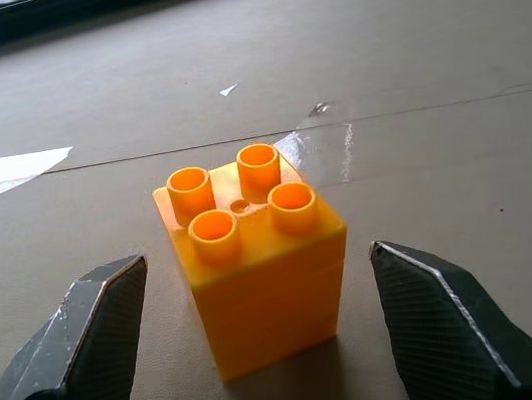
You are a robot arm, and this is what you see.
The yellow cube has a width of 1.4 inches.
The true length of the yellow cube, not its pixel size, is 2.0 inches.
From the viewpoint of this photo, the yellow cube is 3.2 inches away.
